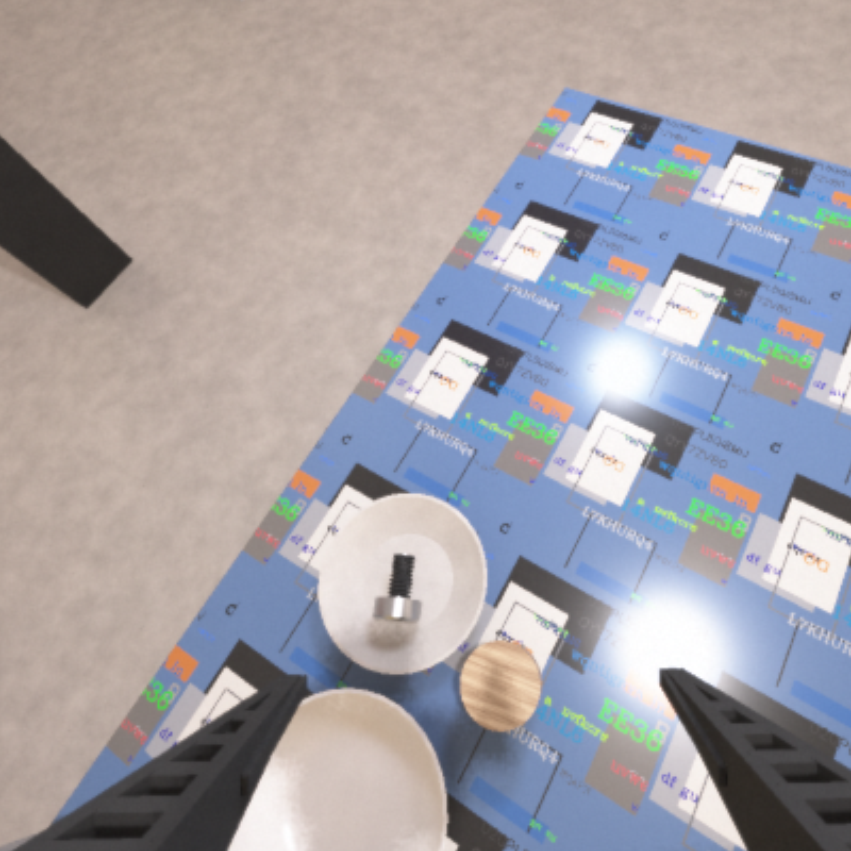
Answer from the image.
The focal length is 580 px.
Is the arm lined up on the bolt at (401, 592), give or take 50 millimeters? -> No
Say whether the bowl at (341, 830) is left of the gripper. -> Yes
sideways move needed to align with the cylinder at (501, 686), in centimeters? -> 1.5 centimeters right
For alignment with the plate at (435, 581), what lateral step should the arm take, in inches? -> 1.5 inches left
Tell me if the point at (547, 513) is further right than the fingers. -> Yes
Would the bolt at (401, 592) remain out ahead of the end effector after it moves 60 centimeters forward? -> No
